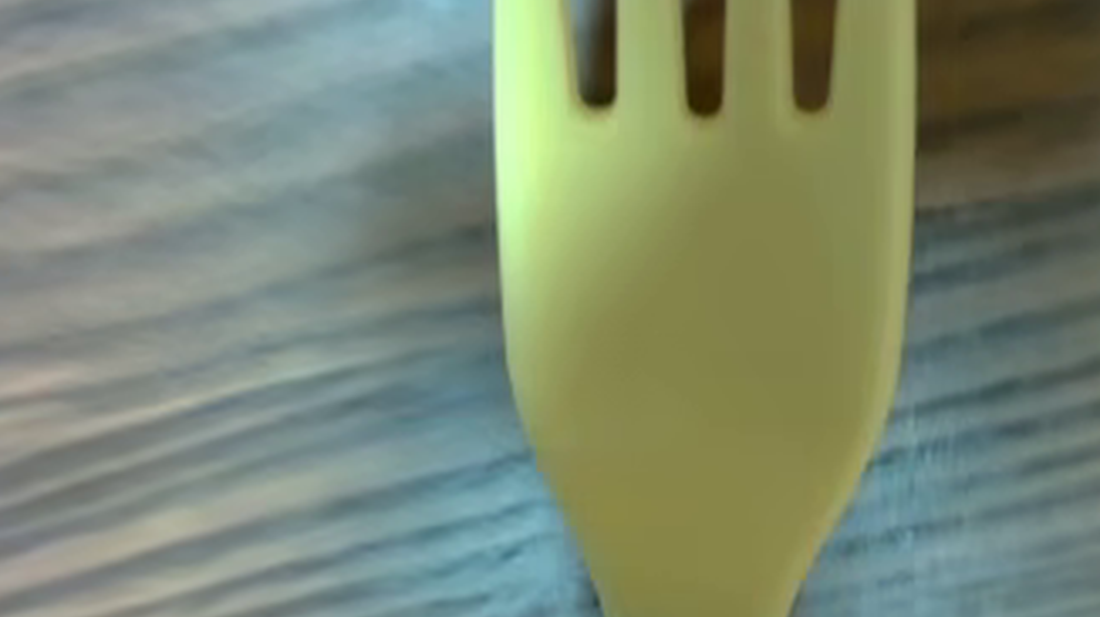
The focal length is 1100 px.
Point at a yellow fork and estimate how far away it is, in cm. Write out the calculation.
Position in the image: (703, 230)
Endpoints: (514, 377), (892, 377)
Span in pixels = 892 - 514 = 378 px
Physical span ~ 2.7 cm
Depth = focal length * physical span / span in pixels = 1100 * 2.7 / 378 = 7.9 cm
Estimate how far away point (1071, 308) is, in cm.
8.9
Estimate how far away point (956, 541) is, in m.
0.100
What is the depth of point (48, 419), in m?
0.094
